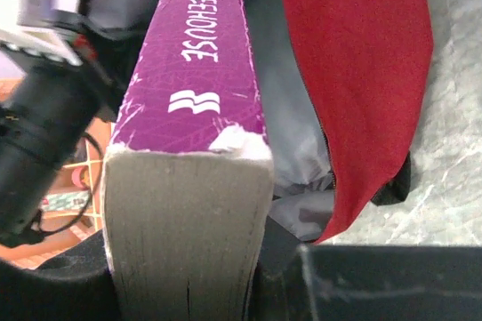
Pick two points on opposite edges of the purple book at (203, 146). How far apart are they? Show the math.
Real size: about 2.5 cm
Opposite edges: (108, 146), (268, 146)
Apparent size = 268 - 108 = 160 px
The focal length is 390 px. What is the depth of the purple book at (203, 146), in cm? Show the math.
Depth = focal length * real size / apparent size = 390 * 2.5 / 160 = 6.1 cm
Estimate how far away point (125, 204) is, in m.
0.06
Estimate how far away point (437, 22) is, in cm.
27.8
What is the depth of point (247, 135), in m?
0.07
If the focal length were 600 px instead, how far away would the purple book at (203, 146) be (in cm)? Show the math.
Depth = focal length * real size / apparent size = 600 * 2.5 / 160 = 9.4 cm
